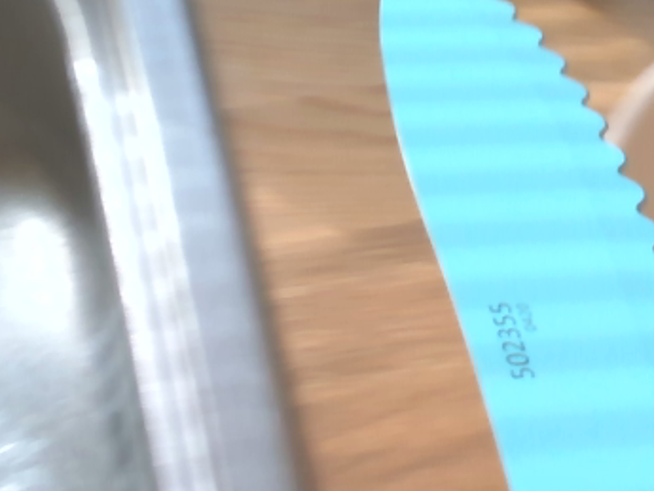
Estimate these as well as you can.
The point at (107,95) is how far from the camera? Round it. Spell it out.
=> Forty-one centimetres.
which is deeper the point at (120,425) or the point at (107,181)
=> The point at (120,425).
I need to know which is nearer the camera, the point at (23,399) or the point at (306,455).
=> The point at (306,455).
